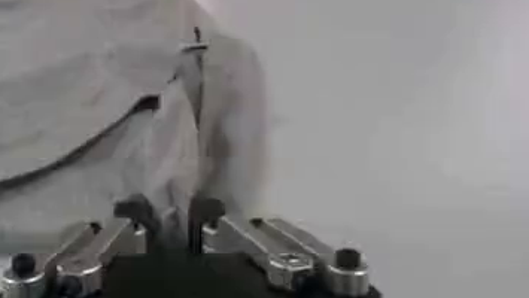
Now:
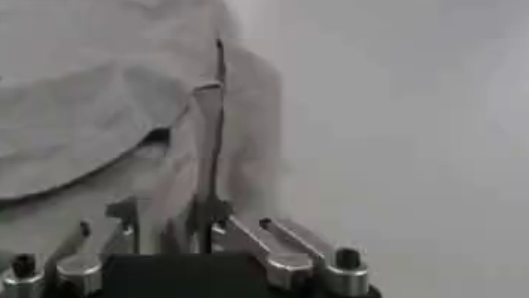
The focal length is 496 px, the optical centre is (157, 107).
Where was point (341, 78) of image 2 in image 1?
[457, 235]
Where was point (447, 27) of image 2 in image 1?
out of view
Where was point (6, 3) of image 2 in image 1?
out of view
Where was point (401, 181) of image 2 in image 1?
out of view
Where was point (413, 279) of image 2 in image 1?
out of view
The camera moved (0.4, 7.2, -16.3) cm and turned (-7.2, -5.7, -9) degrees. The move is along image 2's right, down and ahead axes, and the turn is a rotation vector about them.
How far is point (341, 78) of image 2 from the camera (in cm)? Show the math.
Same point in image 1: (457, 235)
Lens distortion: small
With the camera's turn undone = (457, 235) rotated by (7.2, 5.7, 9) degrees = (498, 227)
Disparity in x = 498 - 341 = 157 px
Pixels from centre = 498 - 157 = 341 px
Depth = (focal length * move right - pixels from centre * move ahead) / disparity = (496 * 0.4 - 341 * (-16.3)) / 157 = (198.4 - (-5558.3)) / 157 = 5756.7 / 157 = 36.7 cm
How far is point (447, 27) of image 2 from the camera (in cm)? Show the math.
Same point in image 1: out of view, so can't triangulate
Depth ≈ 42.6 cm
